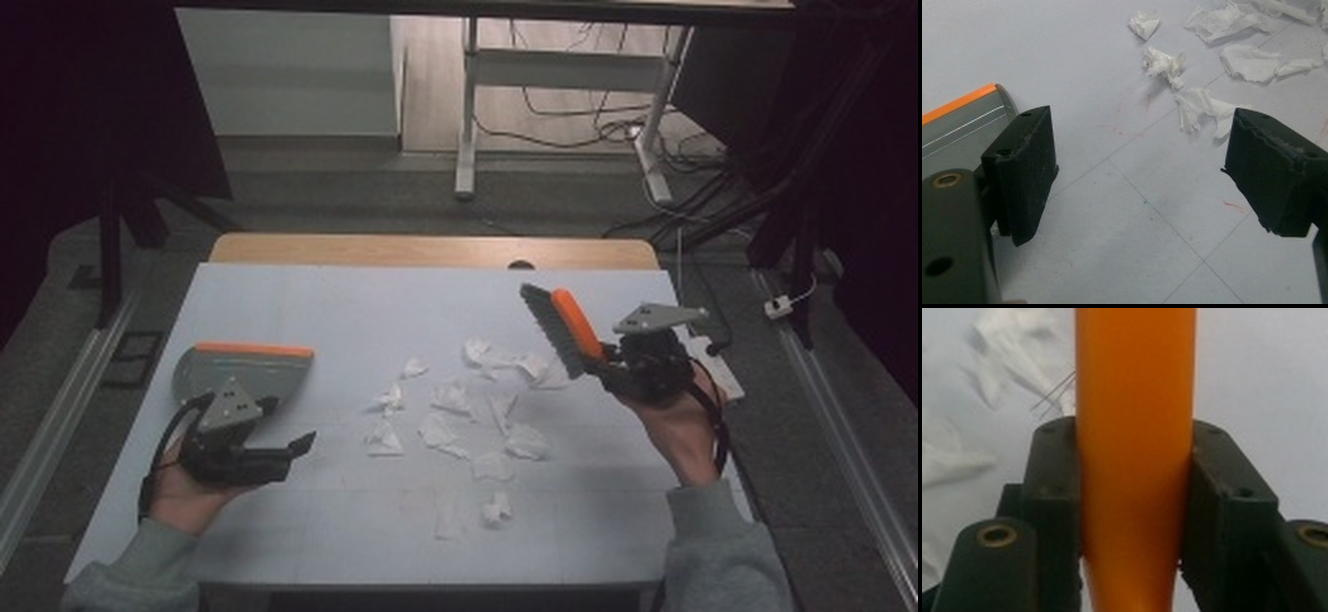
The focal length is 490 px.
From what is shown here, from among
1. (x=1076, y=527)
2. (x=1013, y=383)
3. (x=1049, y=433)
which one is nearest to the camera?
(x=1076, y=527)

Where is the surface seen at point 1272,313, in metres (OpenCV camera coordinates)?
(0.095, -0.096, 0.322)

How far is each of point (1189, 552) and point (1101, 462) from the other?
0.076 feet

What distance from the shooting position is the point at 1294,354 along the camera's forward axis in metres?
0.308

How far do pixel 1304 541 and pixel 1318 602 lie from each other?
0.044 ft

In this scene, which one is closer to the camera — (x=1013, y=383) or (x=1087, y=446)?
(x=1087, y=446)

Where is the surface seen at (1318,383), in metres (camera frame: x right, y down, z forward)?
(0.114, -0.046, 0.298)

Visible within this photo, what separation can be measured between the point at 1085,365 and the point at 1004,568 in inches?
1.51

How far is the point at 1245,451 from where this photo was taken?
0.268m

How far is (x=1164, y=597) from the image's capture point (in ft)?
0.318

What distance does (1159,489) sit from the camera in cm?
9.1

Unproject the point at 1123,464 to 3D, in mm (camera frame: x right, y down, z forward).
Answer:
(0, 1, 89)

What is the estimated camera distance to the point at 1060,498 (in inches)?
2.97

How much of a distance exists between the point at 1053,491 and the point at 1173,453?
2.4 cm

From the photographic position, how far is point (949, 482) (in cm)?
23.1

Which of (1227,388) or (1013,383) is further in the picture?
(1227,388)

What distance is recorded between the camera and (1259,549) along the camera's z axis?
79 mm

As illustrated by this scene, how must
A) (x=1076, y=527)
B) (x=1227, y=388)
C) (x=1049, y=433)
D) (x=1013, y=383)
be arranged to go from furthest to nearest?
(x=1227, y=388) → (x=1013, y=383) → (x=1049, y=433) → (x=1076, y=527)

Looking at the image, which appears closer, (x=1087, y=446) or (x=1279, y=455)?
(x=1087, y=446)

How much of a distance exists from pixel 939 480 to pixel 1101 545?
0.161 m

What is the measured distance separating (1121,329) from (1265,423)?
0.211m

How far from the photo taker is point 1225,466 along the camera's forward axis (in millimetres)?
87

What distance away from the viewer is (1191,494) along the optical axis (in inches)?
3.61
